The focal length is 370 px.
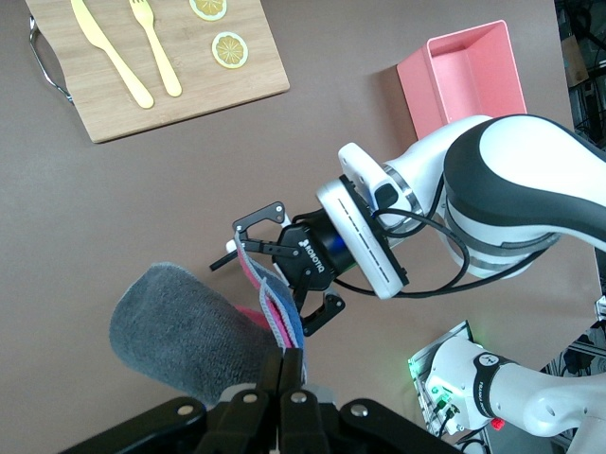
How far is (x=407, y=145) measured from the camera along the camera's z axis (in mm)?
797

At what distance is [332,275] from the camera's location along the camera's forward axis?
0.386 metres

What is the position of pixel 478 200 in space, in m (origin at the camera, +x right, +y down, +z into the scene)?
(0.136, -0.024, 0.287)

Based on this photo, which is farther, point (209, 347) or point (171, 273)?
point (171, 273)

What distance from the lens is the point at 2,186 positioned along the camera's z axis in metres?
0.488

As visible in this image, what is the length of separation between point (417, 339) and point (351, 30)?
2.203 ft

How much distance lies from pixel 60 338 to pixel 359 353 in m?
0.529

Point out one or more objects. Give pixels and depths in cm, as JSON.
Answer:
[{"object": "cloth", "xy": [181, 331], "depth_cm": 19.7}]

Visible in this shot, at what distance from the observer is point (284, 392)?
12.3 cm

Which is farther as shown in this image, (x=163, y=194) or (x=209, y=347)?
(x=163, y=194)

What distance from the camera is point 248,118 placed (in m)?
0.636

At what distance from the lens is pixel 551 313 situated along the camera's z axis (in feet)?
3.478

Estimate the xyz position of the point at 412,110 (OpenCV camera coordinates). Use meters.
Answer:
(0.229, -0.261, 0.788)

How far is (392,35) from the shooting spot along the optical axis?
2.527 feet

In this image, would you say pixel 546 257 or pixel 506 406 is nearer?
pixel 506 406

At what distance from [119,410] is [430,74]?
0.802 metres

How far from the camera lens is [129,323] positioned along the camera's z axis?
198 mm

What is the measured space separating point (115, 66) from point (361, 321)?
2.035 ft
